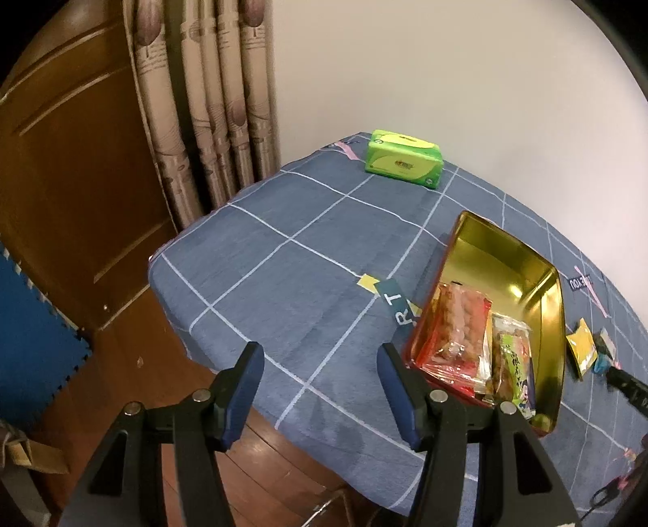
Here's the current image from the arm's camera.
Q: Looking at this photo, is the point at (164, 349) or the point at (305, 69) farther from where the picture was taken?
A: the point at (164, 349)
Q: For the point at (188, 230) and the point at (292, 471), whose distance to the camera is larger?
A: the point at (292, 471)
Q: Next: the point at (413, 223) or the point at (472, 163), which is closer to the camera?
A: the point at (413, 223)
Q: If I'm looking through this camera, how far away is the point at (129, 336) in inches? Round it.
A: approximately 28 inches
